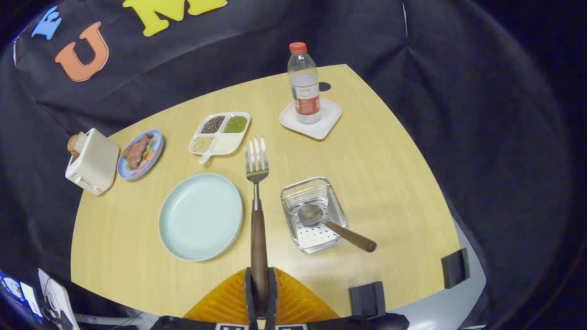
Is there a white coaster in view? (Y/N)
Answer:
Y
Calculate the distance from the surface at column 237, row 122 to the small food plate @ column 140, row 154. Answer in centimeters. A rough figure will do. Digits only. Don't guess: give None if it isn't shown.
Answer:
34
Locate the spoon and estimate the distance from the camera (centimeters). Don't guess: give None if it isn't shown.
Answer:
column 336, row 226, 24cm
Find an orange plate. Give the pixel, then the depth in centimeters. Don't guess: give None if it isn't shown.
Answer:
None
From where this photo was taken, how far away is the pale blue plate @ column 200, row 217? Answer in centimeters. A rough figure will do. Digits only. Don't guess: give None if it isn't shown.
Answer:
39
